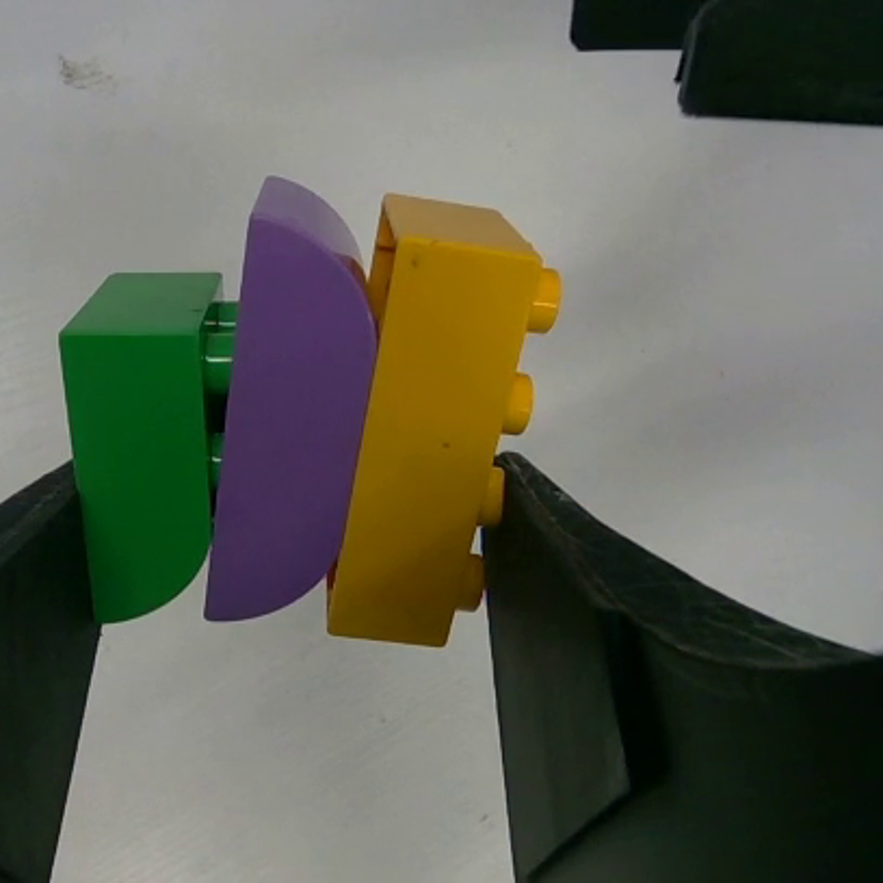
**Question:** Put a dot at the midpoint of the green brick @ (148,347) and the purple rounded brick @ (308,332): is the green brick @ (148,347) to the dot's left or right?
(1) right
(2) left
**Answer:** 2

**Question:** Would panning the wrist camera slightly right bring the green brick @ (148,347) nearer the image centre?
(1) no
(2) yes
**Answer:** 1

